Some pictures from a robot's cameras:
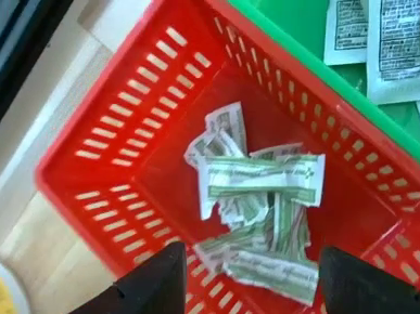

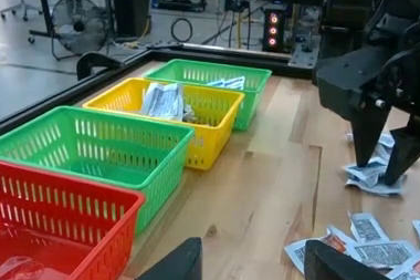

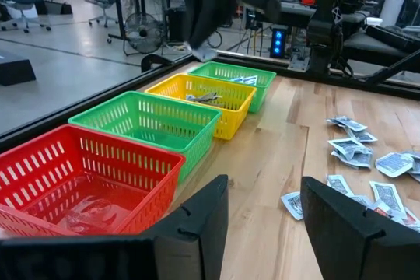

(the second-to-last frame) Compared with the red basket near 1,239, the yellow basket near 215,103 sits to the right in the photo.
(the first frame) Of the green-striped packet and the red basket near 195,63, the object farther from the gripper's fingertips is the red basket.
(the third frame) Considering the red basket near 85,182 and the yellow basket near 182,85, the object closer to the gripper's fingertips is the red basket.
